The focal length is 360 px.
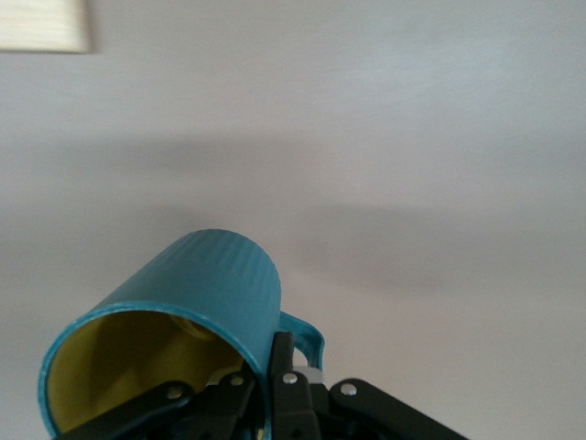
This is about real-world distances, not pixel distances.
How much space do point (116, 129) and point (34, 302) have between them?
0.666 ft

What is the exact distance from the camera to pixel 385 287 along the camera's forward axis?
34.3 centimetres

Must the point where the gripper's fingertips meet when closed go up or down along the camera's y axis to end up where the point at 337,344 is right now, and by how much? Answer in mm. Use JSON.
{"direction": "down", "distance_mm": 66}

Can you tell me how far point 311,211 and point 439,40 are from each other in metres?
0.17

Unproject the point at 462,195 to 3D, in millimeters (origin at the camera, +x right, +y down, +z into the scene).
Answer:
(149, -23, 315)

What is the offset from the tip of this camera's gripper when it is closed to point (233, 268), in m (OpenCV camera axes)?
(-0.016, -0.039, -0.006)

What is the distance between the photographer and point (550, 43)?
10.91 inches

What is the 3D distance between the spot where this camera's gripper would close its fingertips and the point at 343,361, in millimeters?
231

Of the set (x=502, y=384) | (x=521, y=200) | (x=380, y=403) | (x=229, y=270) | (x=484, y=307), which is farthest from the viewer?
(x=502, y=384)

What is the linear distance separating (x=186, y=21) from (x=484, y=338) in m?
0.40

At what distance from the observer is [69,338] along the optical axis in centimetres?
13.2

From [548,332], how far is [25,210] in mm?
522

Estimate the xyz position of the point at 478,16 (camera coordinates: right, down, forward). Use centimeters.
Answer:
(14.2, -16.0, 27.3)

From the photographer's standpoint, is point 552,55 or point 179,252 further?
point 552,55

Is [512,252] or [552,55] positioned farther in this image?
[512,252]

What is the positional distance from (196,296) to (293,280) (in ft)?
0.72

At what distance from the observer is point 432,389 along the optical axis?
0.38 meters

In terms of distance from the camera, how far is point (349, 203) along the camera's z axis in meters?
0.32

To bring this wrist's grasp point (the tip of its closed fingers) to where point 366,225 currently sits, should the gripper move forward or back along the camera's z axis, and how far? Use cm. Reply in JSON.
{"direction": "forward", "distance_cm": 16.1}

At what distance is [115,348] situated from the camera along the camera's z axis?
0.561 feet

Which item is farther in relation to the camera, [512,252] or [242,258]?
[512,252]

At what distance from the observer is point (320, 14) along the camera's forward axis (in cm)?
27.5

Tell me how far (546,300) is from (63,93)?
480mm

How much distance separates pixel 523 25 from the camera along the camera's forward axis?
0.27m

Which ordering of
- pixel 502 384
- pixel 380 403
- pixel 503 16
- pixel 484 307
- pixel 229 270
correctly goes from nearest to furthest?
pixel 380 403
pixel 229 270
pixel 503 16
pixel 484 307
pixel 502 384

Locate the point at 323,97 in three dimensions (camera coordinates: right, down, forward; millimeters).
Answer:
(23, -103, 294)

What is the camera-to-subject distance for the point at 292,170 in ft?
1.02
